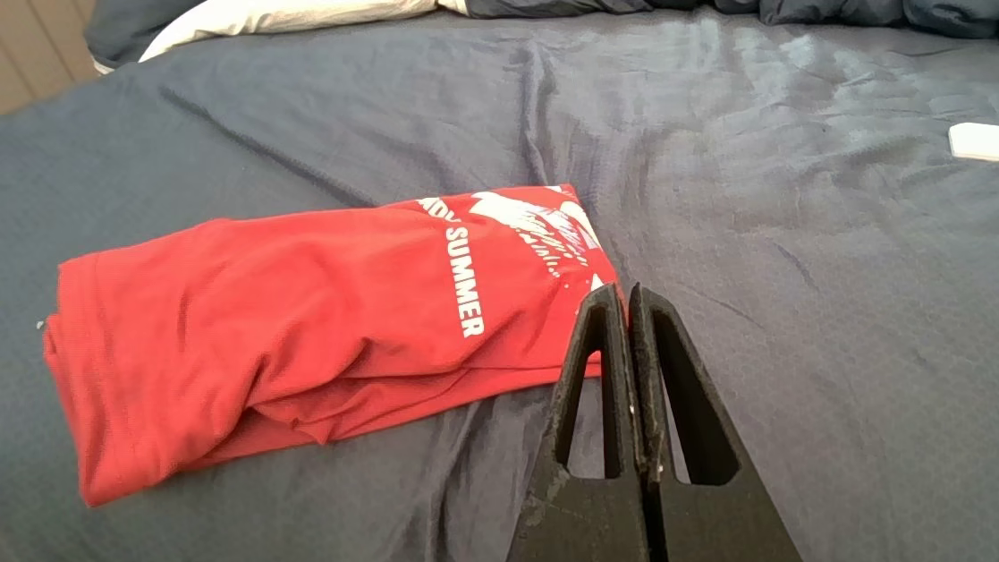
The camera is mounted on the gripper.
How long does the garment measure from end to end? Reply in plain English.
The length of the garment is about 294 millimetres.

